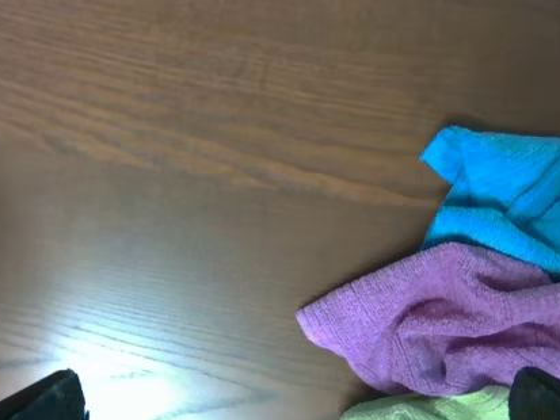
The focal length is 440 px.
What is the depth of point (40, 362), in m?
0.390
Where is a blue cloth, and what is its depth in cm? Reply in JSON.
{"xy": [530, 202], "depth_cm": 36.8}
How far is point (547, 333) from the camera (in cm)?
34.6
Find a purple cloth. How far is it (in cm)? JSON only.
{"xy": [458, 316], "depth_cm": 34.6}
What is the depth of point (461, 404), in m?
0.342
